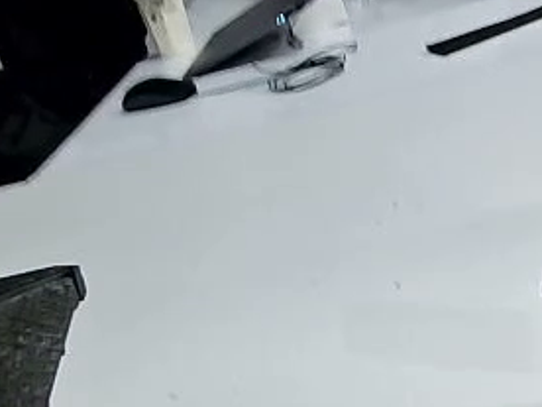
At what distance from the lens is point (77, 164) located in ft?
2.25

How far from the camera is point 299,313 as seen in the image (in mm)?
332

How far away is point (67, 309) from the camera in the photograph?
94 mm

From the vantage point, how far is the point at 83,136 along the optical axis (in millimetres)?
781

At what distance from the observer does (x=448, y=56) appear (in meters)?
0.69

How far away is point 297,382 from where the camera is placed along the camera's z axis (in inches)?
11.13

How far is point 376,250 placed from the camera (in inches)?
14.55

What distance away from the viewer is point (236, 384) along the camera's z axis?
0.957 feet

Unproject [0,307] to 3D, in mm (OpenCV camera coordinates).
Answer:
(-35, 13, 77)

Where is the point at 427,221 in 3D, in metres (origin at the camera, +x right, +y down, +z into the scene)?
(0.103, 0.012, 0.386)

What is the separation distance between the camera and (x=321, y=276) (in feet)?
1.18

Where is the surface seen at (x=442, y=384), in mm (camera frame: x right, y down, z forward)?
(77, 81, 258)
